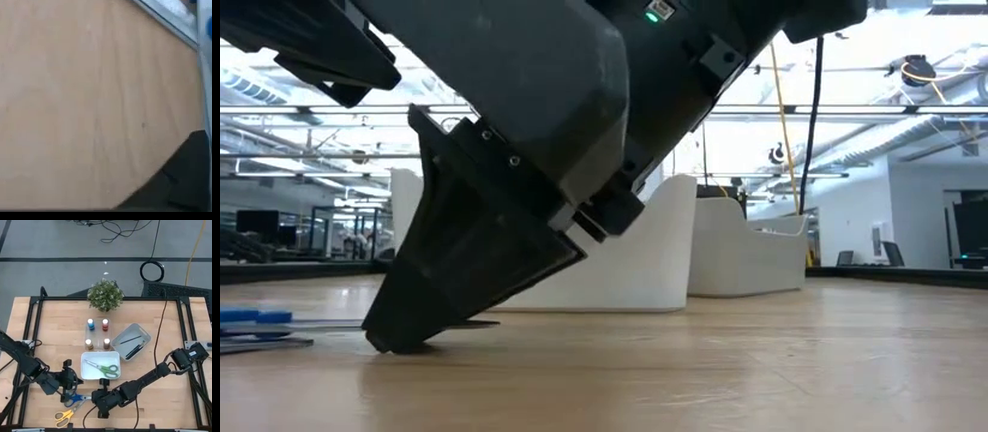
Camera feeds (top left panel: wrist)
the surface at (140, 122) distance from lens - 107 mm.
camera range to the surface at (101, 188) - 103 mm.
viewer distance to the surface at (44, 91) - 117 mm.
